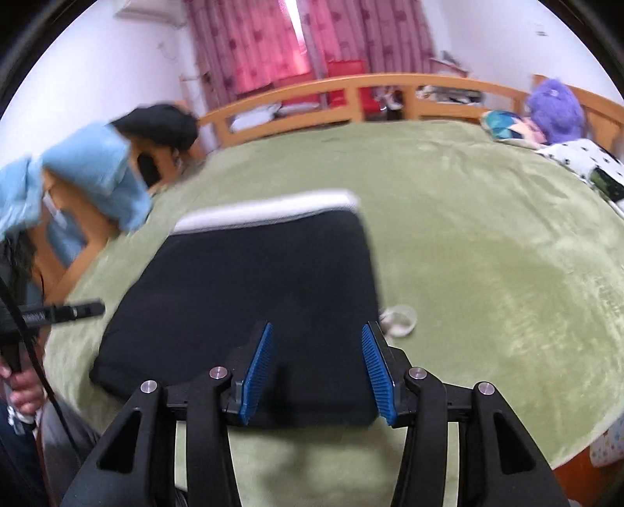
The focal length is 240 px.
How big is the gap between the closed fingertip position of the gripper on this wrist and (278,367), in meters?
0.058

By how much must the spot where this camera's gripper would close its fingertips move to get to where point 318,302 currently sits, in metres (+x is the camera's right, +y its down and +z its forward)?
(0.000, -0.006, 0.074)

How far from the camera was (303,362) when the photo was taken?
16.3 centimetres

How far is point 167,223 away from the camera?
0.583m

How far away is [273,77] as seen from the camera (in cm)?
178.6

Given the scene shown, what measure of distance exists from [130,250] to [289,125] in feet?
2.899

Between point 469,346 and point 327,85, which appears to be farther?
point 327,85

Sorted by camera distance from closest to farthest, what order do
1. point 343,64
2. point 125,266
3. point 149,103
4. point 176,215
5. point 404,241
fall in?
point 404,241 → point 125,266 → point 176,215 → point 149,103 → point 343,64

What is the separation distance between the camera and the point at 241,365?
81 mm

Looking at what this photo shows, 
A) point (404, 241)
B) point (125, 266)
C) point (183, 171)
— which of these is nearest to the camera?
point (404, 241)

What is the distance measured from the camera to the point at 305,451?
154mm

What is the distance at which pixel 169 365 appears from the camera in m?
0.177

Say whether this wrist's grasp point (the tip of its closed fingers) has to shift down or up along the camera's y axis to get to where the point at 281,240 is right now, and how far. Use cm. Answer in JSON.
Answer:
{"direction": "up", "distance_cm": 6.5}

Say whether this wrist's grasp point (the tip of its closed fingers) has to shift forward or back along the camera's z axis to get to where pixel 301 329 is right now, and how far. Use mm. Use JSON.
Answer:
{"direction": "forward", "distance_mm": 58}

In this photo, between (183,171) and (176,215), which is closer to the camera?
(176,215)

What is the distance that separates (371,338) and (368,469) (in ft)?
0.425

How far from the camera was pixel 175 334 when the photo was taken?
8.02 inches

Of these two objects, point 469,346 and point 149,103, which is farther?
point 149,103

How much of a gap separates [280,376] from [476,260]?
0.901 ft

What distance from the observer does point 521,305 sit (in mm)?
200

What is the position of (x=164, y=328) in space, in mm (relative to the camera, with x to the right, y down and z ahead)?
(-160, 66, 211)

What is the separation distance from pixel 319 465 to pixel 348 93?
119.1 centimetres

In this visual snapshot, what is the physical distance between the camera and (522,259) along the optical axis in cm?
24.5

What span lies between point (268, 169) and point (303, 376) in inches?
26.94

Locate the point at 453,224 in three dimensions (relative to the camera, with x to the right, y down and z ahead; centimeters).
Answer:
(21.7, -6.6, 33.4)

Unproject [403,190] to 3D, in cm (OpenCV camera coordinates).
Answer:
(17.1, -14.9, 44.0)

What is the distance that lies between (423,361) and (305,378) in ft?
0.373
